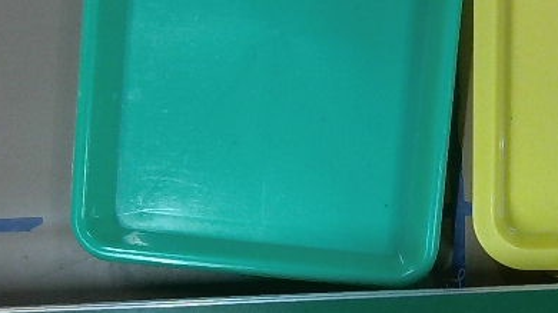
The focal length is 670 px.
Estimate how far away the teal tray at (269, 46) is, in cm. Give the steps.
True span ≈ 25.0 cm
Opposite edges: (81, 73), (451, 97)
Span in the image = √((451 - 81)² + (97 - 73)²) = 371 px
Distance from the camera = focal length · true span / span in the image = 670 · 25.0 / 371 = 45.1 cm
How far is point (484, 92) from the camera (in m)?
0.437
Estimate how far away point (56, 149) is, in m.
0.479
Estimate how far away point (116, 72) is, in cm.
46.3
